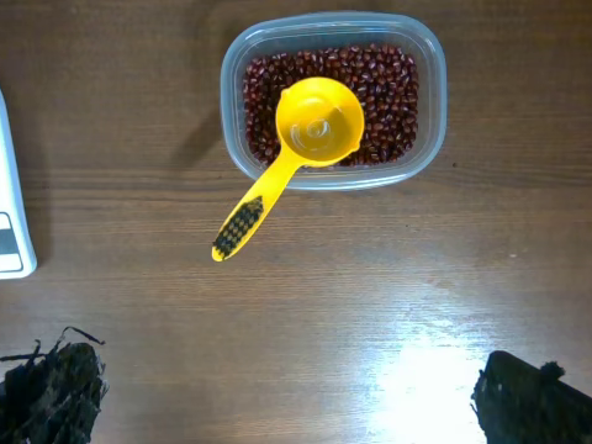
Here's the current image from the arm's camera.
Would the bowl @ x=312, y=31 remain out ahead of the end effector after it moves 0.2 m forward?
Answer: yes
Compared with the jaws, is the bowl @ x=312, y=31 on the left or the right?
Answer: right
What's the forward offset of the yellow scoop @ x=320, y=110 from the fingertips along the tool axis?
Answer: approximately 0.232 m
Hey, is the hand aimed at the yellow scoop @ x=320, y=110 to within about 0.01 m?
Answer: no
